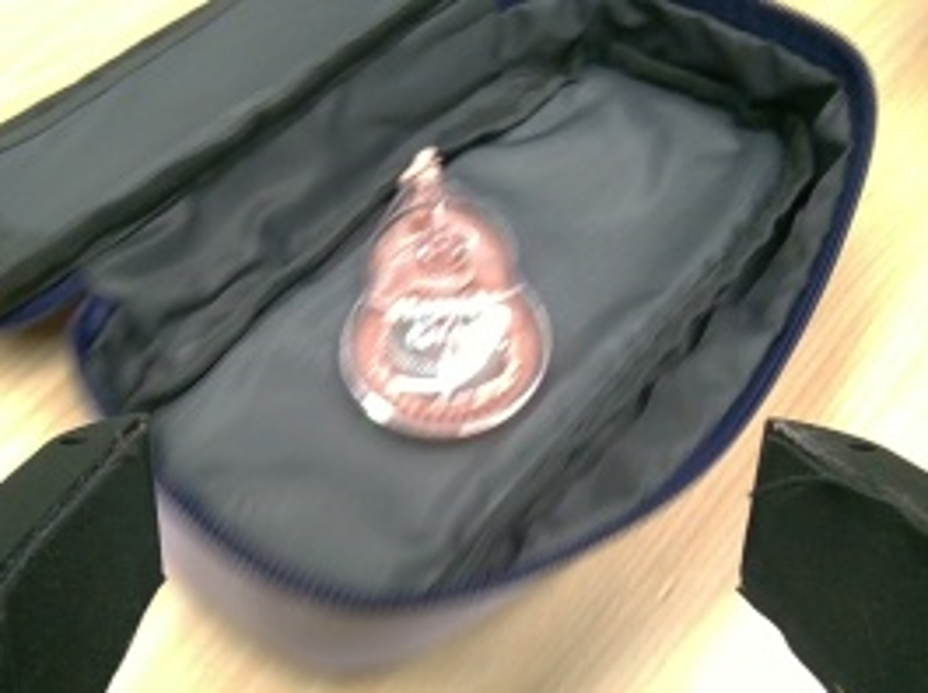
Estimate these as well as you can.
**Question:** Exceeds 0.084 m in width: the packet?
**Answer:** no

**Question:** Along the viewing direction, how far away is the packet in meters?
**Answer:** 0.209

